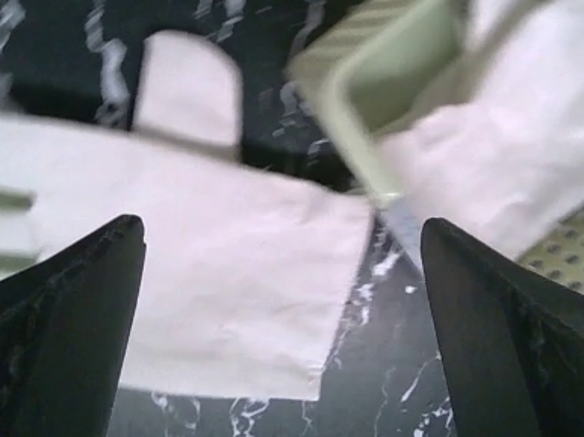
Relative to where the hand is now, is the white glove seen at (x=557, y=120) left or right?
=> Right!
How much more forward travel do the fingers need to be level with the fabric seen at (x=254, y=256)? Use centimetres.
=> 8.1 cm from the fingertips.
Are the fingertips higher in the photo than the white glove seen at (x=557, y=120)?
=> No.
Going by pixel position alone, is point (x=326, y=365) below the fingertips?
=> Yes.
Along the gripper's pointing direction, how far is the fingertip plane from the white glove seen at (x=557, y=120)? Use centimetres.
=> Estimated 15.7 cm.
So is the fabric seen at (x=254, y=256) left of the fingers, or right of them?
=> Left, as far as I can tell.
